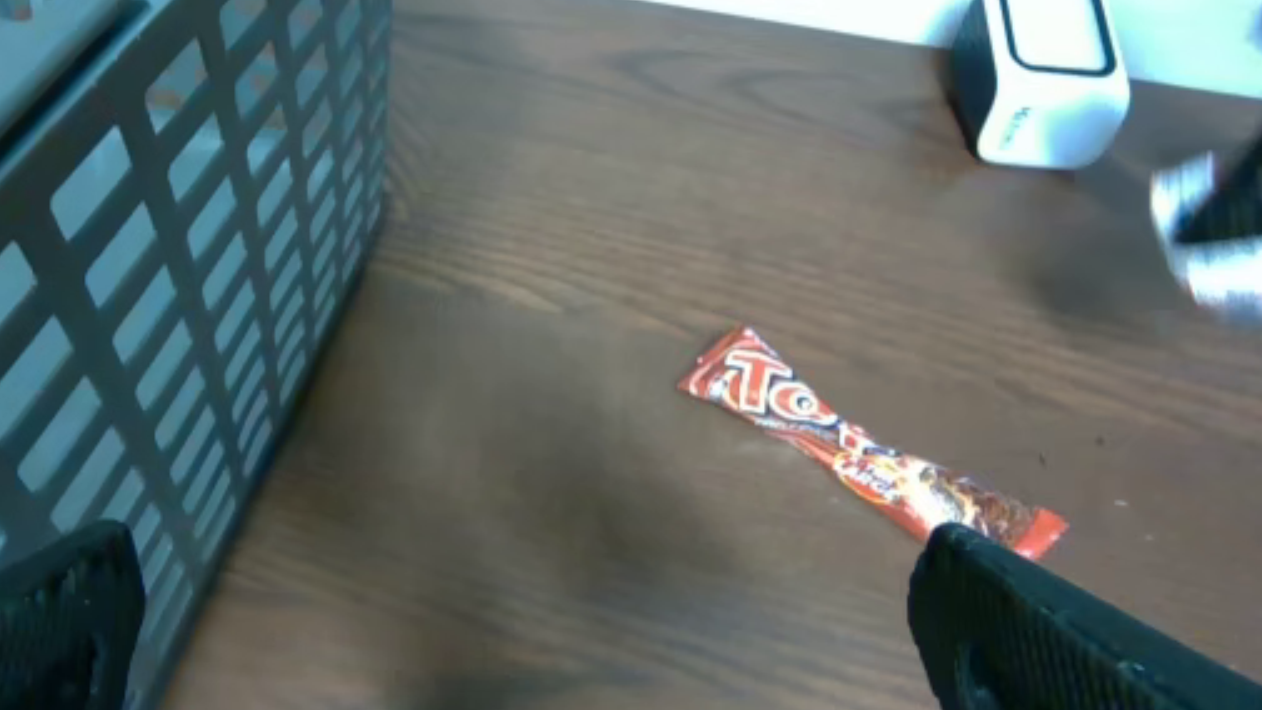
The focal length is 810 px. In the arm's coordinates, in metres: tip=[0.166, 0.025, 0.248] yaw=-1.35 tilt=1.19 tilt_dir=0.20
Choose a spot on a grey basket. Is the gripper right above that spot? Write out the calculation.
Grey basket: at (28, 301)
Spot straight below the gripper: below the picture
Offset right in the picture ≈ -0.092 m
Offset up in the picture ≈ 0.062 m
Picture right, in the arm's axes = (cos(yaw), sin(yaw)) = (cos(-1.35), sin(-1.35)) = (0.219, -0.976)
Picture up, in the arm's axes = (-sin(yaw), cos(yaw)) = (0.976, 0.219)
Move = offset right × picture right + offset up × picture up = -0.092 × (0.219, -0.976) + 0.062 × (0.976, 0.219) = (0.040, 0.103) m
Goal = tip + move = (0.166, 0.025) + (0.040, 0.103) = (0.206, 0.128) m
Length of the move = √(0.040² + 0.103²) = 0.110 m
Lined up (within 0.02 m)? 0.110 ≥ 0.02, so no
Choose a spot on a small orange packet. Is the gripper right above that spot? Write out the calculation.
Small orange packet: at (740, 378)
Spot straight below the gripper: below the picture
Offset right in the picture ≈ 0.131 m
Offset up in the picture ≈ 0.206 m
Picture right, in the arm's axes = (cos(yaw), sin(yaw)) = (cos(-1.35), sin(-1.35)) = (0.219, -0.976)
Picture up, in the arm's axes = (-sin(yaw), cos(yaw)) = (0.976, 0.219)
Move = offset right × picture right + offset up × picture up = 0.131 × (0.219, -0.976) + 0.206 × (0.976, 0.219) = (0.230, -0.083) m
Goal = tip + move = (0.166, 0.025) + (0.230, -0.083) = (0.396, -0.058) m
Length of the move = √(0.230² + (-0.083)²) = 0.245 m
Lined up (within 0.02 m)? 0.245 ≥ 0.02, so no
